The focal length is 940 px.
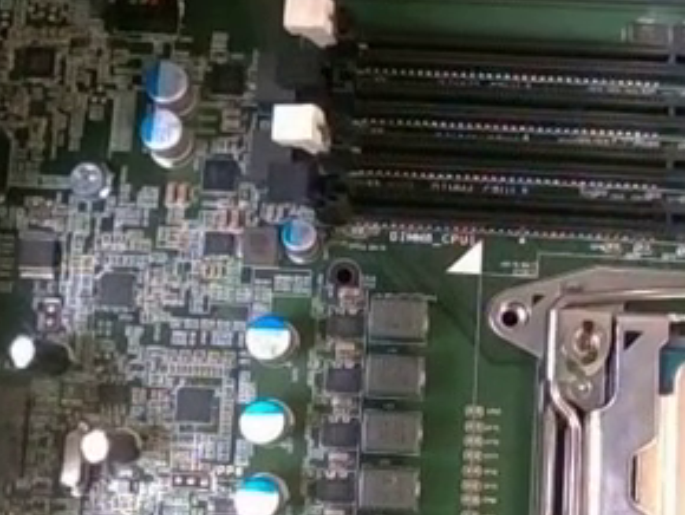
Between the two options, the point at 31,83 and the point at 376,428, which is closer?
the point at 376,428

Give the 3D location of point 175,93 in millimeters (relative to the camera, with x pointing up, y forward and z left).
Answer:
(30, 175, 30)

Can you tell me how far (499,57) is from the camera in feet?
0.578

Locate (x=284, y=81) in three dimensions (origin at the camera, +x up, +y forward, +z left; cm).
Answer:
(3.0, 16.5, 1.0)

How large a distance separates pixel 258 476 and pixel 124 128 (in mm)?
71

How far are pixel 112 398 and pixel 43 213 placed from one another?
0.037 metres

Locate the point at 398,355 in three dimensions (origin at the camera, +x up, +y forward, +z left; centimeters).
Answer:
(-1.8, 16.6, -1.0)

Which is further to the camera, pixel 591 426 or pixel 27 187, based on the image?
pixel 27 187

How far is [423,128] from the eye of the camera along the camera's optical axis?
0.581 ft

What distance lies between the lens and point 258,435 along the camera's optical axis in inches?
6.42

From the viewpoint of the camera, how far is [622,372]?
16.2cm

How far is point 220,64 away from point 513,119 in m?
0.056

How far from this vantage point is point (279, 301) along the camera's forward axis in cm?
17.5

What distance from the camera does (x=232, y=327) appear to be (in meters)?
0.174

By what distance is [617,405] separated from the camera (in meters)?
0.161

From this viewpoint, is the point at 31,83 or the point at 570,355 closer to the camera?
the point at 570,355

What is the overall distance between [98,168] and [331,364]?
58mm

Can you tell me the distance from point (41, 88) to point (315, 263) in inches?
2.47

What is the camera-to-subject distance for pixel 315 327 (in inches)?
6.82

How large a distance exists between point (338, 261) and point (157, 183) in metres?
0.038

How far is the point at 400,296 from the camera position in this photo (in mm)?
169
